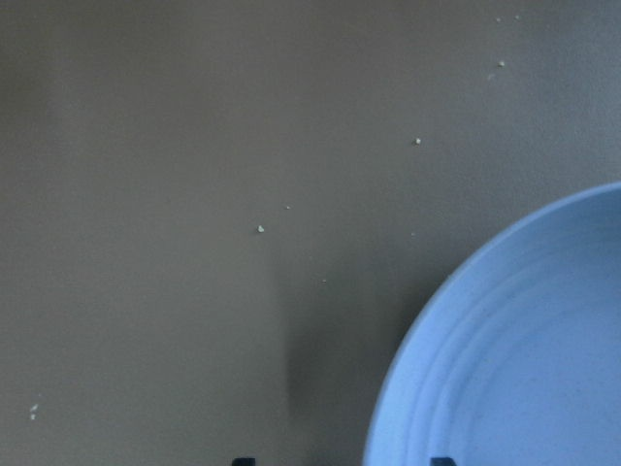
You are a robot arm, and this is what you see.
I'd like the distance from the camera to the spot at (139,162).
~0.181m

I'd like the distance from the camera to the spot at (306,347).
~0.181m

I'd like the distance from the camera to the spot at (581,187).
~0.190m

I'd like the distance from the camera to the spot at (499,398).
~0.179m

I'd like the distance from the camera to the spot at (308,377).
~0.180m

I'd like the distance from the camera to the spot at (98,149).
~0.181m

